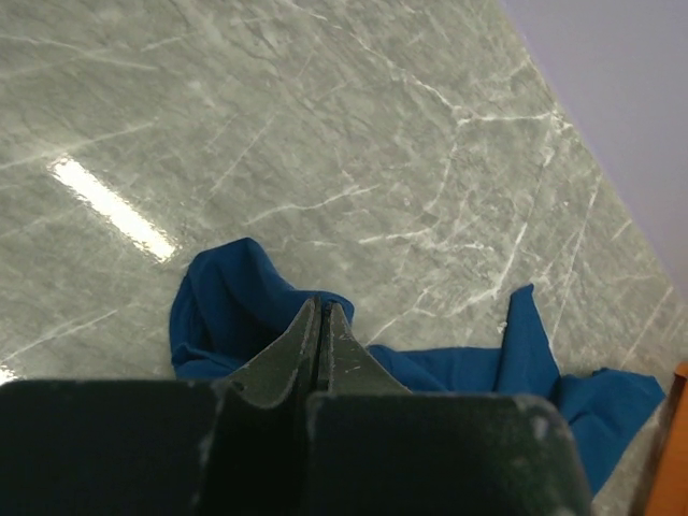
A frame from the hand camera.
- how much behind the spot at pixel x=26, y=94 is the spot at pixel x=487, y=341
In inches, please. Answer in a sentence.
- Measured from the camera, the spot at pixel x=487, y=341 sits behind the spot at pixel x=26, y=94 by 7.3 inches.
- Guess how far the spot at pixel x=72, y=187 is from the lens. In inches, please. Answer in a sentence.
- The spot at pixel x=72, y=187 lies at roughly 10.5 inches from the camera.
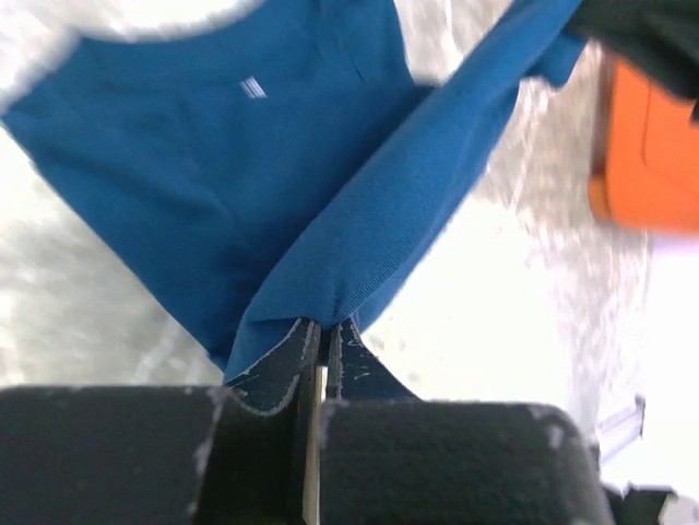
- how much behind the spot at pixel x=76, y=76 is the spot at pixel x=461, y=51
In inches, please. Answer in a sentence.
- Measured from the camera, the spot at pixel x=461, y=51 sits behind the spot at pixel x=76, y=76 by 6.3 inches.
- Guess how far the spot at pixel x=561, y=74 is from the lens. In inches, please. Answer in a sentence.
- The spot at pixel x=561, y=74 lies at roughly 8.4 inches from the camera.
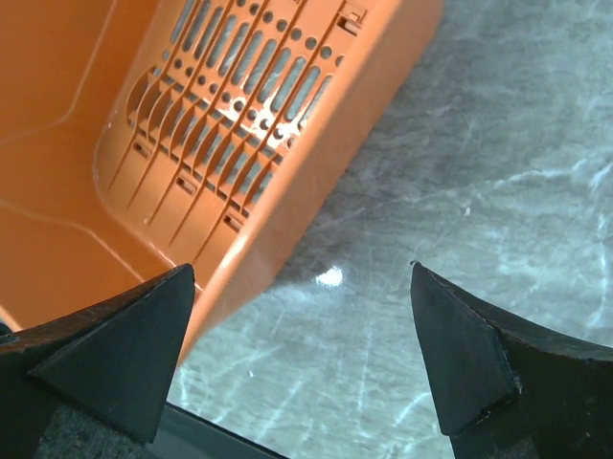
- Guess how far the spot at pixel x=556, y=248 is from the lens. In inches, please. Answer in a sentence.
- The spot at pixel x=556, y=248 lies at roughly 11.1 inches from the camera.
